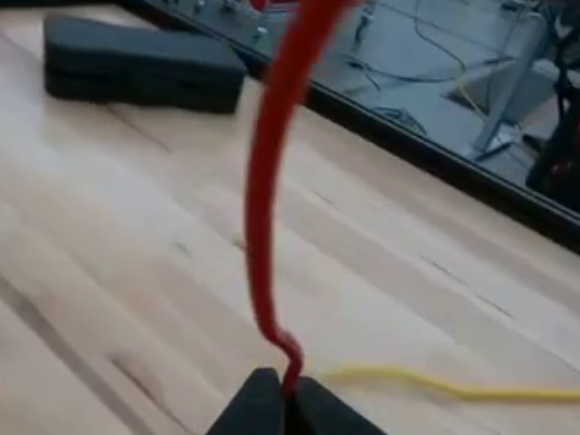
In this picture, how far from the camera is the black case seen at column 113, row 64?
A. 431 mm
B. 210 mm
A
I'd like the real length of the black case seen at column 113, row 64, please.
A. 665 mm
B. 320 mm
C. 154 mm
C
